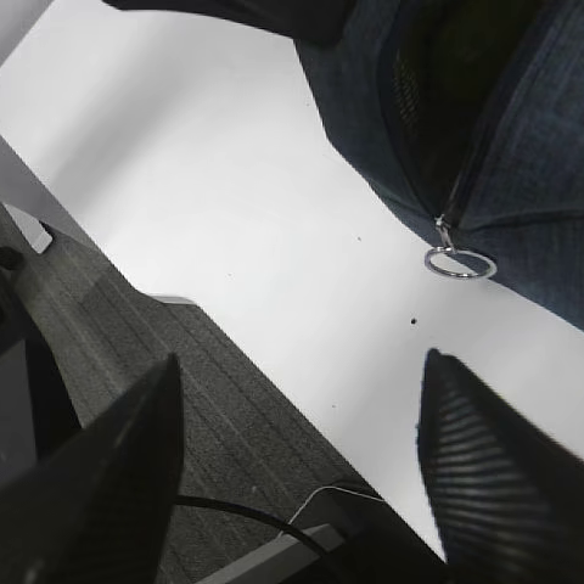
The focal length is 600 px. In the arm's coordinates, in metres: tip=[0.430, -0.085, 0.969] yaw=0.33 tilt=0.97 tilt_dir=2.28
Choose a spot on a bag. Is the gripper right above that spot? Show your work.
Bag: at (520, 128)
Where the gripper would land: (487, 482)
Offset right in the image ≈ 0.050 m
Offset up in the image ≈ 0.074 m
Image right, in the arm's axes = (cos(yaw), sin(yaw)) = (cos(0.33), sin(0.33)) = (0.946, 0.324)
Image up, in the arm's axes = (-sin(yaw), cos(yaw)) = (-0.324, 0.946)
Move = offset right × image right + offset up × image up = 0.050 × (0.946, 0.324) + 0.074 × (-0.324, 0.946) = (0.023, 0.086) m
Goal = tip + move = (0.430, -0.085) + (0.023, 0.086) = (0.453, 0.001) m
Length of the move = √(0.023² + 0.086²) = 0.089 m
Lined up (within 0.02 m)? 0.089 ≥ 0.02, so no
